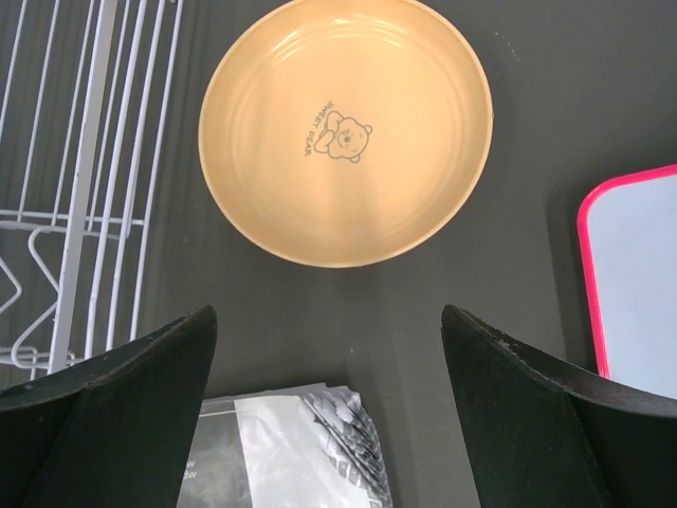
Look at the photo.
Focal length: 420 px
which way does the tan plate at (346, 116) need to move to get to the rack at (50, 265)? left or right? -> left
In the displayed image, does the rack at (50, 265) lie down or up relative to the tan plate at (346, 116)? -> down
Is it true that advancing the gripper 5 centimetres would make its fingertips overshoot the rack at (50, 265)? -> no
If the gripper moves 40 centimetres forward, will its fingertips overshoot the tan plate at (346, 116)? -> yes
